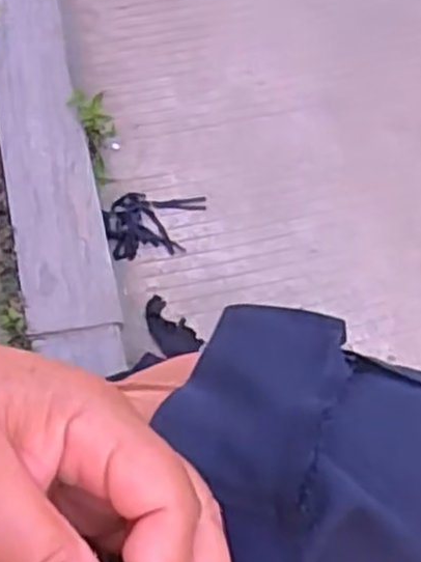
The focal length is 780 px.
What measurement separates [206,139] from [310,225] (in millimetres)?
192

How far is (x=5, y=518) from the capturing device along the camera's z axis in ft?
0.778

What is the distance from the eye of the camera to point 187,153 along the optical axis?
1.077m

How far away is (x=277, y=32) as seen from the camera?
1.183 m

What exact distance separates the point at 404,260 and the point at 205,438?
76.2 cm

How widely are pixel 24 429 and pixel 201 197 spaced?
31.96 inches

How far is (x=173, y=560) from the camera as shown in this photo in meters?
0.245

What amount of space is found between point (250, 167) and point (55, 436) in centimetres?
84.5

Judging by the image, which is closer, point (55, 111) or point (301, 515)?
point (301, 515)

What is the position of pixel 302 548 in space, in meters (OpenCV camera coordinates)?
(0.032, 0.095, 0.290)

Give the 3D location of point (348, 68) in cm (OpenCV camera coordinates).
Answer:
(20.5, -31.7, 116.0)

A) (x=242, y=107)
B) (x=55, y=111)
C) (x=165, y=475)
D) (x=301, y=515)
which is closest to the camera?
(x=165, y=475)

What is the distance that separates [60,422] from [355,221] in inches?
33.01

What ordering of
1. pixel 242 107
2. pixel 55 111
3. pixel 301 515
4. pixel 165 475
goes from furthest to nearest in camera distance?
pixel 242 107 → pixel 55 111 → pixel 301 515 → pixel 165 475

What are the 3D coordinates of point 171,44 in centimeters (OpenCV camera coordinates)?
(-6.0, -36.2, 116.3)

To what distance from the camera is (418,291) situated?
3.335 feet

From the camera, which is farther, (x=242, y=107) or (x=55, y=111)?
(x=242, y=107)

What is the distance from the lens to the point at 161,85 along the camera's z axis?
3.694 ft

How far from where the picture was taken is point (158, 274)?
1.002 meters

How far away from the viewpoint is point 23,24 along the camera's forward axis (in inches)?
39.01

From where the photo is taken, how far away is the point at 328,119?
3.663 feet

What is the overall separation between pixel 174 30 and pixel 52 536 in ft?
3.420
